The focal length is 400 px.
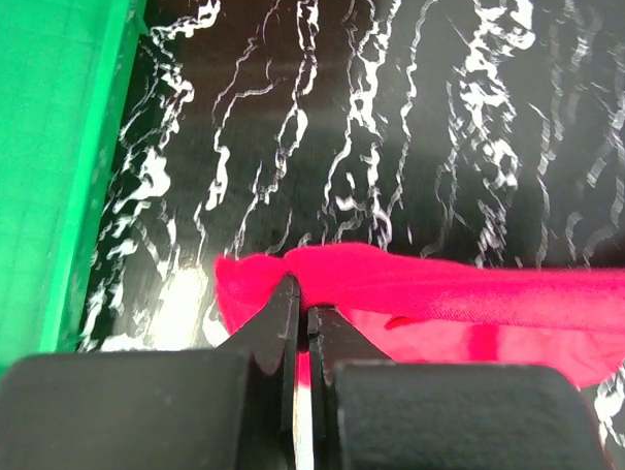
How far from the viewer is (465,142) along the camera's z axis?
1.178ft

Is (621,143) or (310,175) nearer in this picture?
(310,175)

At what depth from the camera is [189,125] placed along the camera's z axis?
336mm

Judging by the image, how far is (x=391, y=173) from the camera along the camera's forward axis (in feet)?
1.15

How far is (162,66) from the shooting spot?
33.8 centimetres

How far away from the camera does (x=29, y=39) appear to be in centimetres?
32.6

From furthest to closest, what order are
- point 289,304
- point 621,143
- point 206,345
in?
point 621,143, point 206,345, point 289,304

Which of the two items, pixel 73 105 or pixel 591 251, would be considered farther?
pixel 591 251

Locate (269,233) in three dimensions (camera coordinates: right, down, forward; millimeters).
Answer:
(-36, -1, 335)

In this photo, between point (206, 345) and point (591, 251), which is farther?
point (591, 251)

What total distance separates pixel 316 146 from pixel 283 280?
0.22 metres

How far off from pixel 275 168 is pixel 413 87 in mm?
143

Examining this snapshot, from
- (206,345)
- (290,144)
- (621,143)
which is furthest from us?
(621,143)

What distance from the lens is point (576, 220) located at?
1.193 feet

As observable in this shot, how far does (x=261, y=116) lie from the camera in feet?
1.12

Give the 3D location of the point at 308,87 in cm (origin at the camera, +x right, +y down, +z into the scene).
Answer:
(-0.3, -12.8, 34.9)

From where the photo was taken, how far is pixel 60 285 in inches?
10.08

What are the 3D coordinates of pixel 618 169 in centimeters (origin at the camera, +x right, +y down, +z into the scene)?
(28.5, -6.0, 37.2)

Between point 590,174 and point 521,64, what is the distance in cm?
12.0

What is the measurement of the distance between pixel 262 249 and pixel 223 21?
7.88 inches

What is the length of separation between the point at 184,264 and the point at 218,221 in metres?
0.04

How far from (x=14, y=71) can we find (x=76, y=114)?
0.194ft

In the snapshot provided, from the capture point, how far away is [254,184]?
13.27 inches
